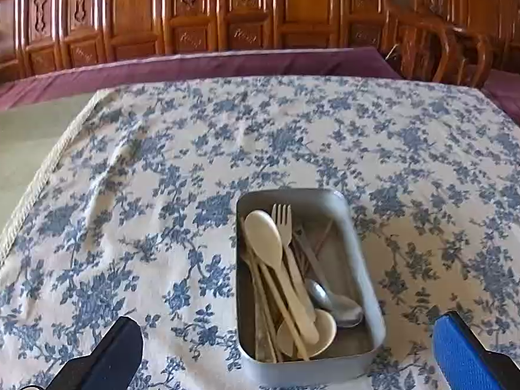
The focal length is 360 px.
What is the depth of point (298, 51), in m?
1.314
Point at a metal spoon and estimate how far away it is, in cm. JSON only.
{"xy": [346, 311], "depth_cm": 33.0}
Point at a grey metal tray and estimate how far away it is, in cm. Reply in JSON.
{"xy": [313, 212], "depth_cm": 43.8}
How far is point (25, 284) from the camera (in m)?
0.357
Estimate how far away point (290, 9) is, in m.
1.279
